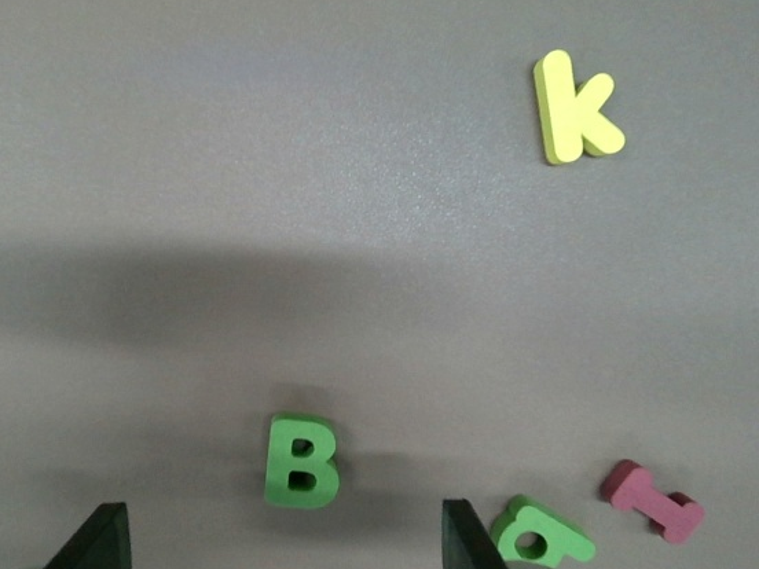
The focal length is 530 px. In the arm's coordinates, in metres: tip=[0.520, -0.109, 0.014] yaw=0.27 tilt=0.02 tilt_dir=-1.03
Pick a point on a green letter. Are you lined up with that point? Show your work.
Green letter: pixel (301, 472)
Where the gripper would land: (288, 489)
Error right in the picture: about 0.004 m
Error up in the picture: about 0.002 m
Picture right, in the arm's axes = (cos(yaw), sin(yaw)) = (cos(0.27), sin(0.27)) = (0.964, 0.267)
Picture up, in the arm's axes = (-sin(yaw), cos(yaw)) = (-0.267, 0.964)
Move = error right * picture right + error up * picture up = 0.004 * (0.964, 0.267) + 0.002 * (-0.267, 0.964) = (0.003, 0.003) m
Goal = tip + move = (0.520, -0.109) + (0.003, 0.003) = (0.523, -0.106) m
Length of the move = sqrt(0.003^2 + 0.003^2) = 0.004 m
Lined up (within 0.02 m)? 0.004 < 0.02, so yes
